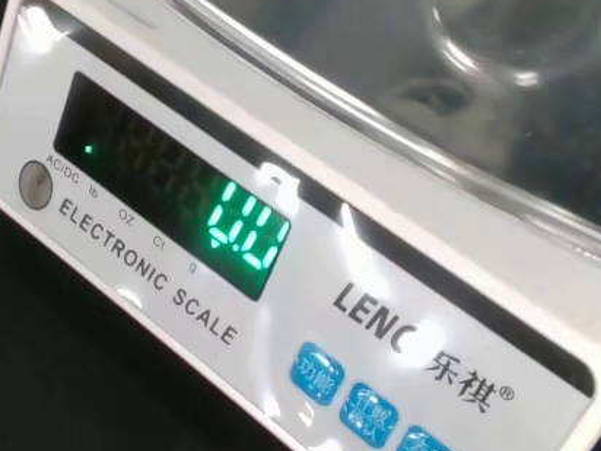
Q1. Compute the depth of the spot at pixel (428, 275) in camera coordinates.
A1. Roughly 199 mm

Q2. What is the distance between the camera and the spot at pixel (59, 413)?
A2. Roughly 272 mm

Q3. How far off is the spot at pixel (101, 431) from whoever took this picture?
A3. Roughly 267 mm

